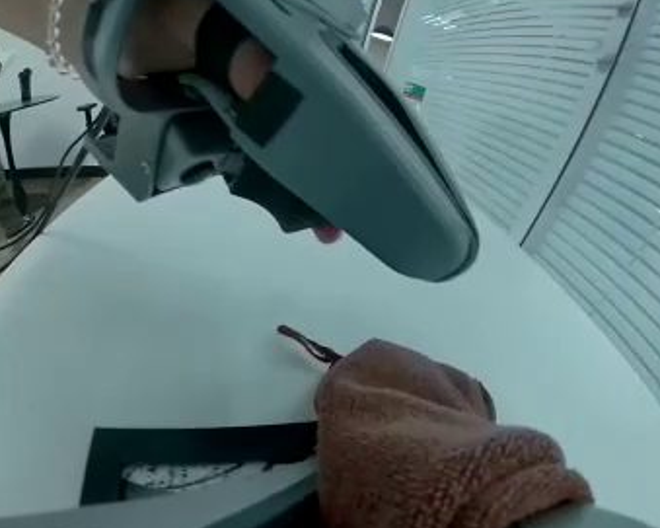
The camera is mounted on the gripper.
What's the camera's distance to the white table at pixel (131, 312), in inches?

6.7 in

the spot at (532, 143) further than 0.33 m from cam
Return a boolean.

True

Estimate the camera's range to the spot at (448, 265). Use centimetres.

8.9 cm

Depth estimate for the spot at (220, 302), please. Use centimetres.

19.5 cm

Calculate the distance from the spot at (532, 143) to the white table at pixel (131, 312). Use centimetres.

59.2 cm

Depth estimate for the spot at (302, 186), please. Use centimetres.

8.7 cm

